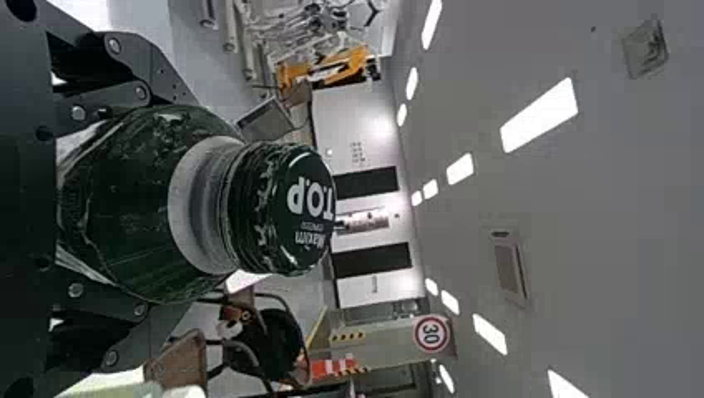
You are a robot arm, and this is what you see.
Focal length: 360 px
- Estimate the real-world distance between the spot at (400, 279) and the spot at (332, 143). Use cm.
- Estimated: 338.1 cm.
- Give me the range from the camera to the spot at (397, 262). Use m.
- Around 8.067 m.
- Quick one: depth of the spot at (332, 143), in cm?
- The depth is 789.9 cm.
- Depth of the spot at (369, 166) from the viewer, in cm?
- 796.4 cm.
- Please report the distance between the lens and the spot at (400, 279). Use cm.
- That's 806.6 cm.
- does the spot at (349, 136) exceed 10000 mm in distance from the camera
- no
